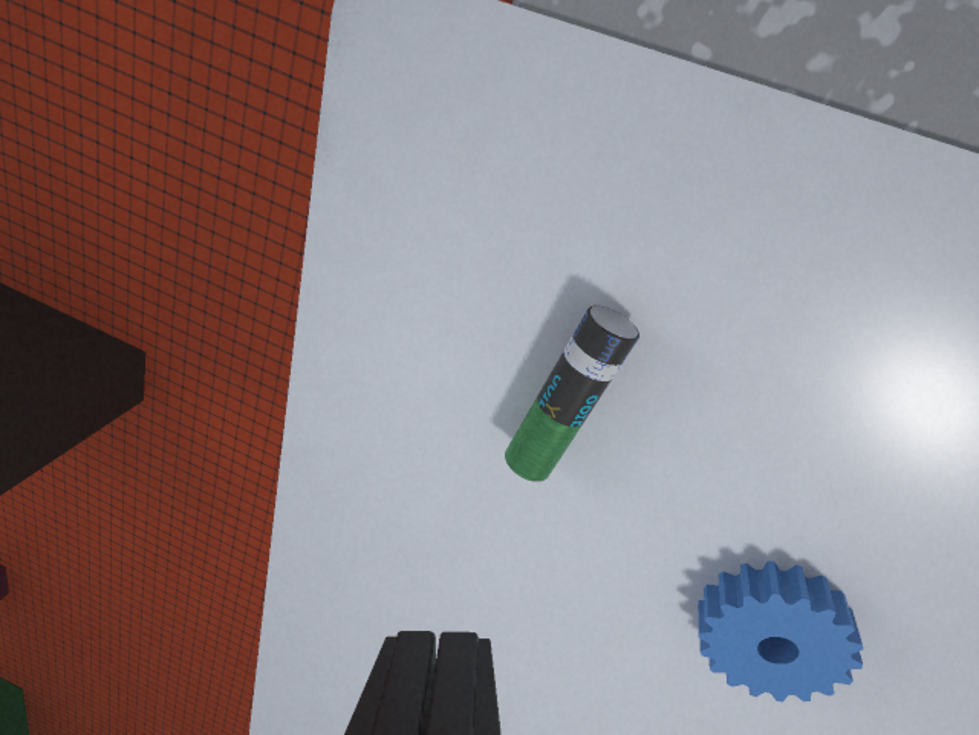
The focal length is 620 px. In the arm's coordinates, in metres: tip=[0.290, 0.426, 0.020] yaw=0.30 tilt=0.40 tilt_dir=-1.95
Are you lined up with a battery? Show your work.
Battery: at (571, 392)
Spot straight below the gripper: (549, 384)
Error right in the picture: about 0.008 m
Error up in the picture: about 0.001 m
Picture right, in the arm's axes = (cos(yaw), sin(yaw)) = (cos(0.30), sin(0.30)) = (0.955, 0.296)
Picture up, in the arm's axes = (-sin(yaw), cos(yaw)) = (-0.296, 0.955)
Move = error right * picture right + error up * picture up = 0.008 * (0.955, 0.296) + 0.001 * (-0.296, 0.955) = (0.007, 0.003) m
Target = tip + move = (0.290, 0.426) + (0.007, 0.003) = (0.297, 0.429) m
Length of the move = sqrt(0.007^2 + 0.003^2) = 0.008 m
Lined up (within 0.02 m)? 0.008 < 0.02, so yes
